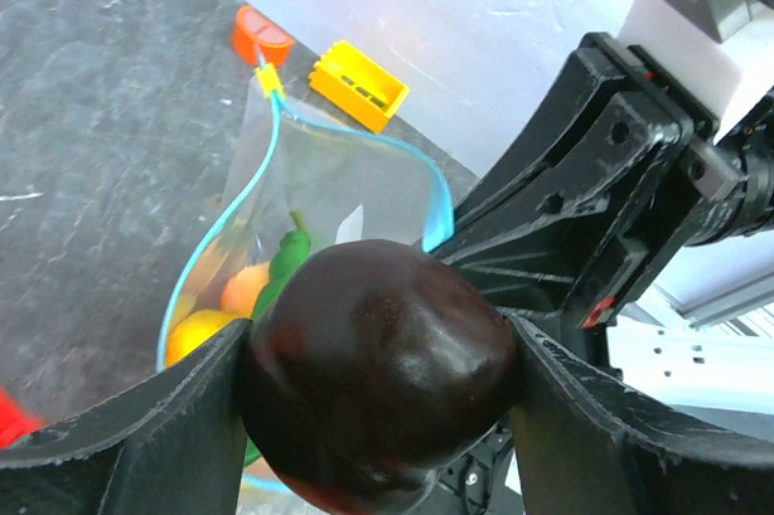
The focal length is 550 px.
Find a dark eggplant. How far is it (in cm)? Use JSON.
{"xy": [377, 382], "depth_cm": 11.0}
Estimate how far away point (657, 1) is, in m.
0.179
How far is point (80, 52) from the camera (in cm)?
49.6
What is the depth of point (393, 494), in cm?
11.7
